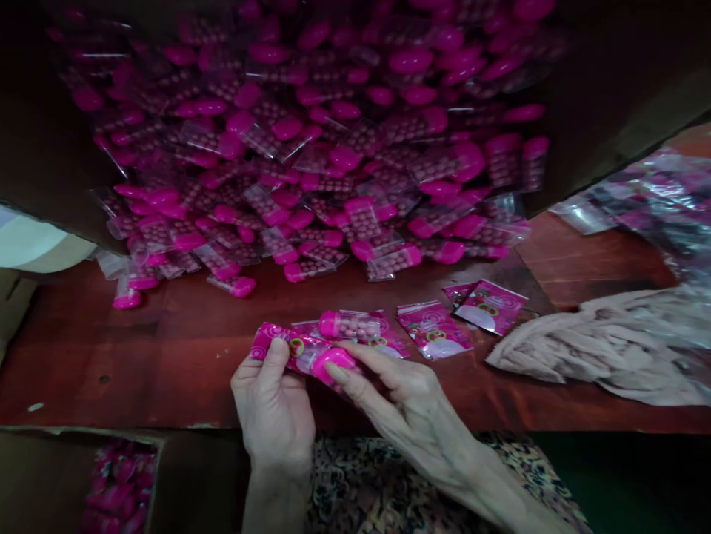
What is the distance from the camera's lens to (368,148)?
0.971ft

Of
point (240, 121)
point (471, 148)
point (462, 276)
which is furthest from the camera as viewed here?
point (462, 276)

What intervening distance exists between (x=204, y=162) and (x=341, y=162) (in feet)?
0.556

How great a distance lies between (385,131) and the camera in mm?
294

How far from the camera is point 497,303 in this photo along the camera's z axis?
328 millimetres

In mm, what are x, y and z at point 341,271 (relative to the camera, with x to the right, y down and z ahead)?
(-20, 8, 331)

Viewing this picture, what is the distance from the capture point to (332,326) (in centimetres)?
28.1

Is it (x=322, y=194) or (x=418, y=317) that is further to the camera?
(x=322, y=194)

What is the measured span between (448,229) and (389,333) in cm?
19.1

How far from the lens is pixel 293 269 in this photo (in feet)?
1.032

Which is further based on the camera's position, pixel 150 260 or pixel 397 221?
pixel 397 221

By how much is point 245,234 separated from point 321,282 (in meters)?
0.138

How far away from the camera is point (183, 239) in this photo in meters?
0.252

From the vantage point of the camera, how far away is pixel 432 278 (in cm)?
34.5

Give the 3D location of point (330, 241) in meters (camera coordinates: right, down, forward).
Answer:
(-0.034, -0.046, 0.319)

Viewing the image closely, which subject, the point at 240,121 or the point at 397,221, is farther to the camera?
the point at 397,221

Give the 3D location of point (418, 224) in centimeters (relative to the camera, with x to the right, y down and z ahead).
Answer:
(7.9, -7.5, 34.6)

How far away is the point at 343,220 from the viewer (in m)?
0.318

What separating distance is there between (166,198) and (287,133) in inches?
7.10

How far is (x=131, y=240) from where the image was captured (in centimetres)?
25.4

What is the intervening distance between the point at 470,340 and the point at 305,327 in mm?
185

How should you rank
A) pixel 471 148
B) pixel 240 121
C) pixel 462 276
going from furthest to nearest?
pixel 462 276, pixel 471 148, pixel 240 121

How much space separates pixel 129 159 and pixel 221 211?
0.151 metres
